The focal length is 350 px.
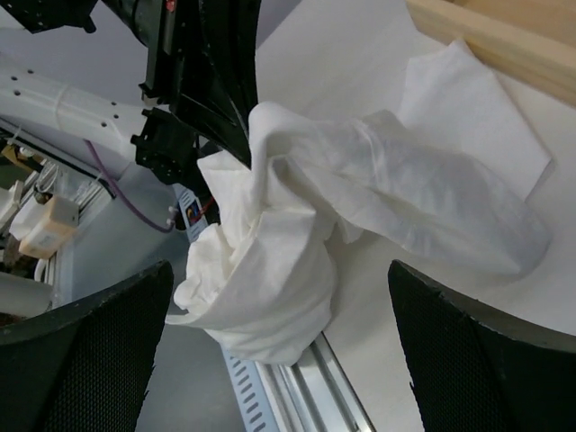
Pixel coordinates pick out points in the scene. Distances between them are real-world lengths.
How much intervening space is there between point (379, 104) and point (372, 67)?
7.3cm

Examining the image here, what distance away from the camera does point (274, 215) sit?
0.258 m

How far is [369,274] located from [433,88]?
0.764 feet

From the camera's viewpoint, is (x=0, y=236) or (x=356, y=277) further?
(x=0, y=236)

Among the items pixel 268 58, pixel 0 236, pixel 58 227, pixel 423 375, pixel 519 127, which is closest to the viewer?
pixel 423 375

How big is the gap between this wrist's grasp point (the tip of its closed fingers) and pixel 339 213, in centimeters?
11.5

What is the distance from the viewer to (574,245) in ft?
0.894

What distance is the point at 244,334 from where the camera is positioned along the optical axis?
1.018 ft

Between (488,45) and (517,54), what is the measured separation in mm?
40

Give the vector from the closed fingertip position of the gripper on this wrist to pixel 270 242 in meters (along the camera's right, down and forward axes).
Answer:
(-0.009, -0.003, 0.114)

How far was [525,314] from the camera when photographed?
0.898 feet

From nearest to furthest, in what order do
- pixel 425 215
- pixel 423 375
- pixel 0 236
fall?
pixel 423 375, pixel 425 215, pixel 0 236

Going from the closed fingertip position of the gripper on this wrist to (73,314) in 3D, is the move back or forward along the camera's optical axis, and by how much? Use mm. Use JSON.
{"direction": "back", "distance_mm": 60}

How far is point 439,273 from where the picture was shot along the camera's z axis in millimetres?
325

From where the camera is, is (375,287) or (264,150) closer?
(264,150)

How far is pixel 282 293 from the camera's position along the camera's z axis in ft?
0.895

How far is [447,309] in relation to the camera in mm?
98

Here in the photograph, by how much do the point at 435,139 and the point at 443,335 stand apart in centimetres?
33.0

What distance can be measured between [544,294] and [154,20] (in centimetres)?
34.8

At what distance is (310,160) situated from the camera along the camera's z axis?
9.53 inches

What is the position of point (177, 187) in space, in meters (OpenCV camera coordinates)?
(-0.210, -0.060, 0.671)

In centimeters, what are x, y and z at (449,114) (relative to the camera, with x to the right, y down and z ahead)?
(17.8, -11.5, 38.6)

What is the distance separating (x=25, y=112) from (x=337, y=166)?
429 mm

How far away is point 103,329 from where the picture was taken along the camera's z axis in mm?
93

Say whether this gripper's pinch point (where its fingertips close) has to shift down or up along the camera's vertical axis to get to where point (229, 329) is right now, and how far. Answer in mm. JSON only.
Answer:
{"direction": "down", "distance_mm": 73}

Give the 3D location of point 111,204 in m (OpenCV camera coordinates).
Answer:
(-0.412, -0.033, 0.818)
